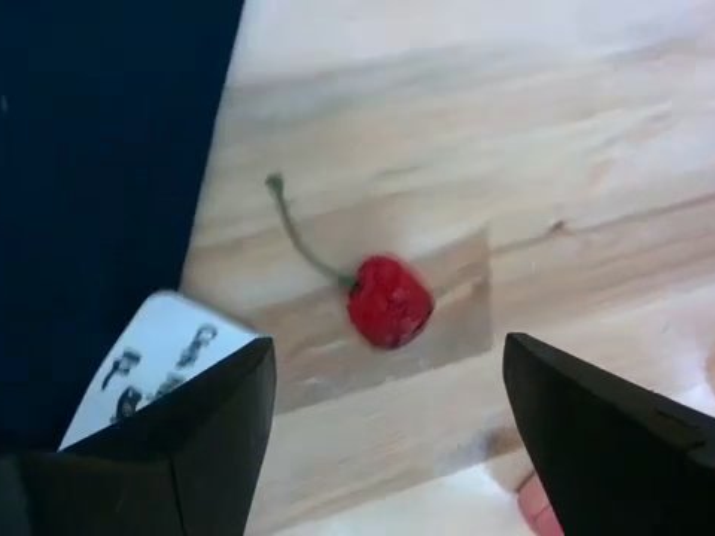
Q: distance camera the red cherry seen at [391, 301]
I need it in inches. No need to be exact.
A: About 5 inches
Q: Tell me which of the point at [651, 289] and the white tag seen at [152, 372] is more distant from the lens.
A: The point at [651, 289]
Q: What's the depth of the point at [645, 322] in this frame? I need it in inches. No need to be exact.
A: About 7 inches
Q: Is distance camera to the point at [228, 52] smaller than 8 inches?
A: Yep
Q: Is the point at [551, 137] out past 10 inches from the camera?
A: Nope
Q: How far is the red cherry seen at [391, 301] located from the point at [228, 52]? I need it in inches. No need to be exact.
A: About 3 inches
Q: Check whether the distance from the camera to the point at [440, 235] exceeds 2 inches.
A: Yep
